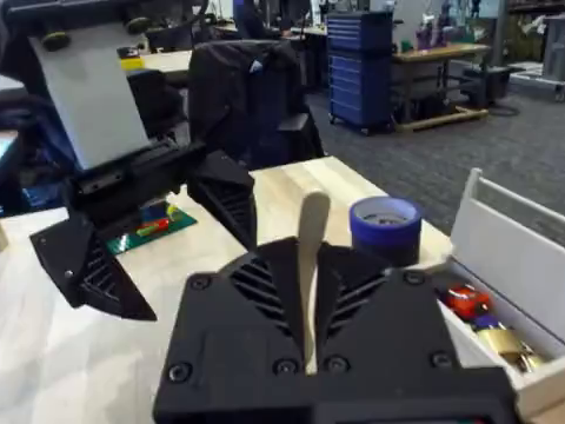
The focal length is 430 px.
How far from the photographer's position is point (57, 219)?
2.629ft

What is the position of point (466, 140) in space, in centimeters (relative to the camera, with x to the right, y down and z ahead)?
(157.8, -61.0, 359.8)

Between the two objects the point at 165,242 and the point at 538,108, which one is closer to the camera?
the point at 165,242

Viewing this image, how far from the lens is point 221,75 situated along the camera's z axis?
5.843 ft

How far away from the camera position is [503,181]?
280.8cm

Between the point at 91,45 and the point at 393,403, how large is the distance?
0.333 metres

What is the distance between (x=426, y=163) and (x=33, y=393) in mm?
3120

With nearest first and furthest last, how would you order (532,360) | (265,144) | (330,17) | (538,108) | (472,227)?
(532,360) < (472,227) < (265,144) < (330,17) < (538,108)

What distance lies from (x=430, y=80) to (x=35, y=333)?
4276 millimetres

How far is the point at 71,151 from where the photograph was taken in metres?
0.367

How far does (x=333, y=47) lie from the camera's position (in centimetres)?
388.7

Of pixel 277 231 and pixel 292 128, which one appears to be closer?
pixel 277 231

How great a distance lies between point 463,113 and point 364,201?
400.1 cm

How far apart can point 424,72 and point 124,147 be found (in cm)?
420.7

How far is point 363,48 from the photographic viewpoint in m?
3.525

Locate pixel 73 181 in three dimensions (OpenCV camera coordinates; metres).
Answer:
(-0.167, -0.024, 0.355)

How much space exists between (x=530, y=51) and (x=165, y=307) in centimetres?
625.7

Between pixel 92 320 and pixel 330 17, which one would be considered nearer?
pixel 92 320

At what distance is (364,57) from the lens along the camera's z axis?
3564 millimetres

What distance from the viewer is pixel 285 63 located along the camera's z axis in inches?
67.52

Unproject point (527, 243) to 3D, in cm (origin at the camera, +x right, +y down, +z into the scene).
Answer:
(23.8, 3.0, 40.6)

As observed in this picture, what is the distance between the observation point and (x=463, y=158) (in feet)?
10.607

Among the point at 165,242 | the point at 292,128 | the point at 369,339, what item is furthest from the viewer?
the point at 292,128
